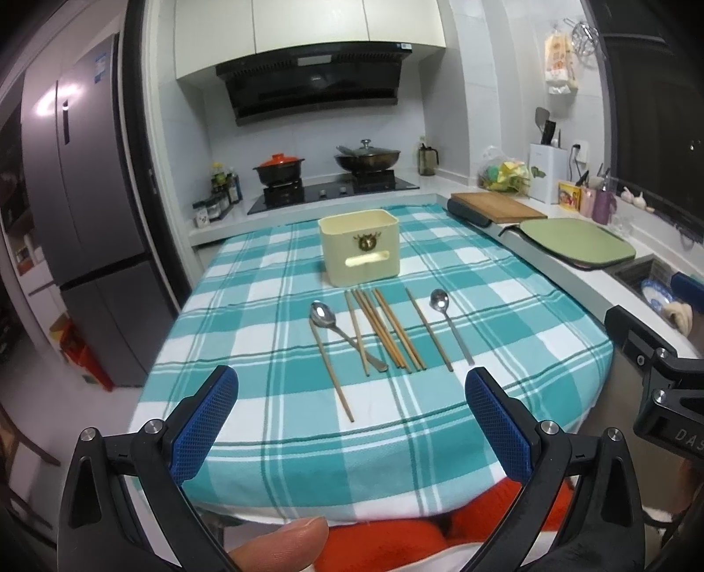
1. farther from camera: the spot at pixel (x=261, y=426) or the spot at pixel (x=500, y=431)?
Of the pair the spot at pixel (x=261, y=426) and the spot at pixel (x=500, y=431), the one farther out is the spot at pixel (x=261, y=426).
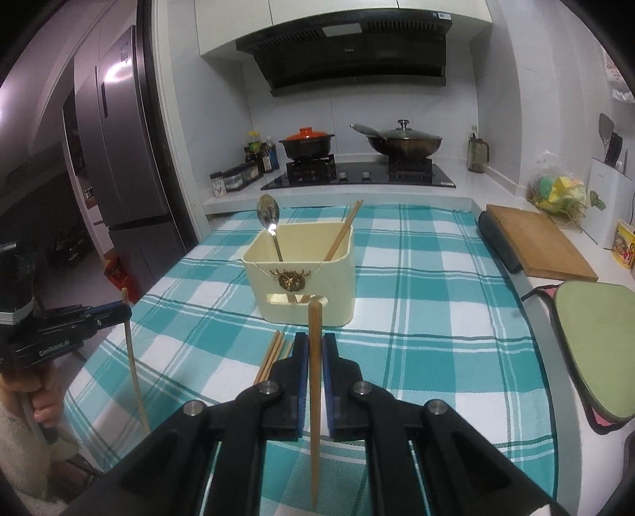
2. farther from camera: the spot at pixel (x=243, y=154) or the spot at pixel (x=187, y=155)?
Of the pair the spot at pixel (x=243, y=154) and the spot at pixel (x=187, y=155), the one farther out is the spot at pixel (x=243, y=154).
